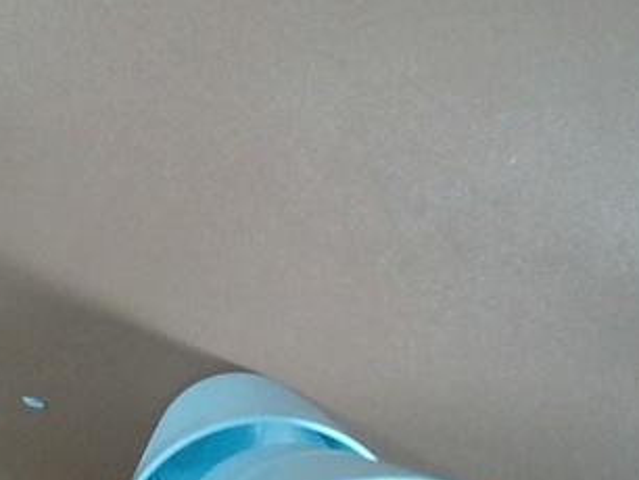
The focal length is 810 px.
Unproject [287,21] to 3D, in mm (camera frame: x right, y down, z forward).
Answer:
(-11, -67, 261)

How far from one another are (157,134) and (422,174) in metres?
0.086

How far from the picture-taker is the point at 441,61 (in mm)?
271

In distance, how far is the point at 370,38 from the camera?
0.266 m

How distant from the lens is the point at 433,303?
27.8 cm

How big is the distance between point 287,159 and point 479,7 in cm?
7.6

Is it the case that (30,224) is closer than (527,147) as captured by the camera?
Yes

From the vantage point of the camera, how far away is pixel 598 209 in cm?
28.5

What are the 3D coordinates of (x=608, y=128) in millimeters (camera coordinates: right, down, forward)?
(92, -35, 283)

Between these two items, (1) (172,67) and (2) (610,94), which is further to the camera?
(2) (610,94)

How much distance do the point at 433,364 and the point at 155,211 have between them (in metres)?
0.107

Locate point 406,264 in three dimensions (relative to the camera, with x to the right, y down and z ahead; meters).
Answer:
(0.028, 0.009, 0.275)

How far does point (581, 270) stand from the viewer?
0.286m

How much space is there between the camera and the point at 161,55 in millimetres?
255

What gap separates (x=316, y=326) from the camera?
0.890ft

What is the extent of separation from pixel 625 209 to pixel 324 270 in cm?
10.2

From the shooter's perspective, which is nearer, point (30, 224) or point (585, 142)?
point (30, 224)

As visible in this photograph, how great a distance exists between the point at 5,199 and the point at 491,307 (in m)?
0.164

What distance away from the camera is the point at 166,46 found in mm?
255

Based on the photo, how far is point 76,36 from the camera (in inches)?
9.83

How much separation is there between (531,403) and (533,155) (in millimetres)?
84
